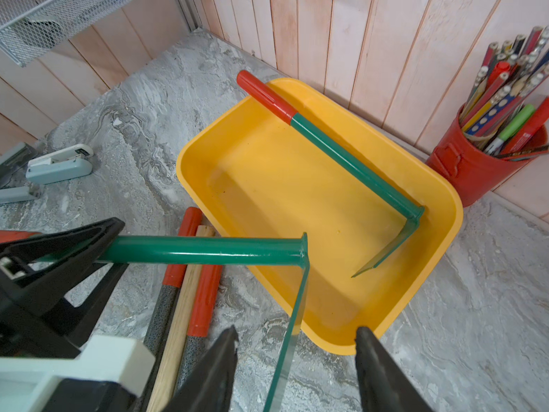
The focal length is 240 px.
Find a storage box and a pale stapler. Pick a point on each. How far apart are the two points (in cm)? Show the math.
Storage box: at (265, 183), depth ≈ 40.8 cm
Pale stapler: at (59, 166), depth ≈ 42.3 cm
Difference in the image plane ≈ 37.4 cm
Depth difference = 42.3 - 40.8 = 1.5 cm
Total distance = sqrt(difference in the image plane^2 + depth difference^2) = sqrt(37.4^2 + 1.5^2) = 37.4 cm
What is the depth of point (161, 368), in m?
0.289
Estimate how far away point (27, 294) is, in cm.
13.4
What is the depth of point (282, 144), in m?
0.439
